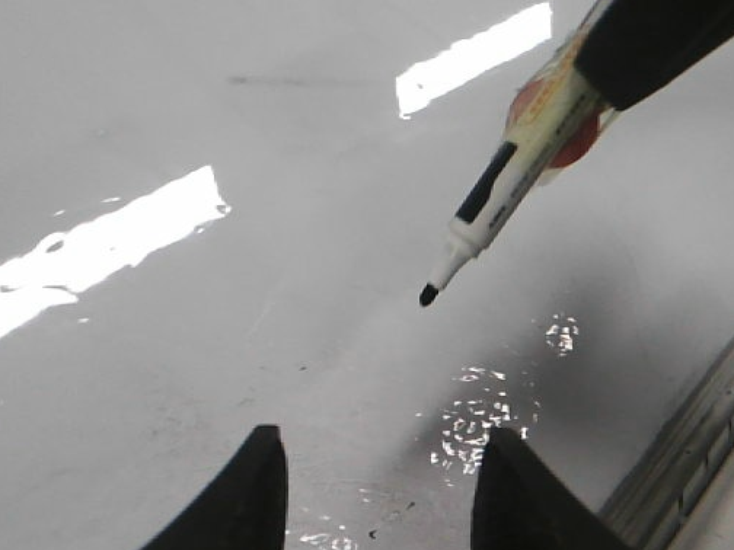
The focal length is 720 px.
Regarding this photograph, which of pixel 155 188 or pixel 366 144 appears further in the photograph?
pixel 366 144

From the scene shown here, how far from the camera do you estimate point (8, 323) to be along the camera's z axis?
244 millimetres

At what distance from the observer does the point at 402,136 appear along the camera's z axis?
0.358 meters

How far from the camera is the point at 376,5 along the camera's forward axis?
1.315 feet

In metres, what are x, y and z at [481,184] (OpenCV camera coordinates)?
(0.037, -0.029, 0.229)

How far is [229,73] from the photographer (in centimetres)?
33.7

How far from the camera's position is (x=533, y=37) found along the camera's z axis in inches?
17.27

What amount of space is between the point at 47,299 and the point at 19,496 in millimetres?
68

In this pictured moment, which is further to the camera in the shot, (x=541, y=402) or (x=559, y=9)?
(x=559, y=9)

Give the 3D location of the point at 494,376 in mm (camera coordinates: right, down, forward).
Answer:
(54, 43, 302)

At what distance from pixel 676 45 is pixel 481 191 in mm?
68

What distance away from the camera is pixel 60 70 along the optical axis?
303 mm

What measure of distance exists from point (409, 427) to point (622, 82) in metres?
0.145

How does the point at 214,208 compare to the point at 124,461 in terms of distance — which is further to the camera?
the point at 214,208

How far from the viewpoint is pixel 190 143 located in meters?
0.308

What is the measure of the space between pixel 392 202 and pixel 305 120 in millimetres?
57

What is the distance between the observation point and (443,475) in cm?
26.9
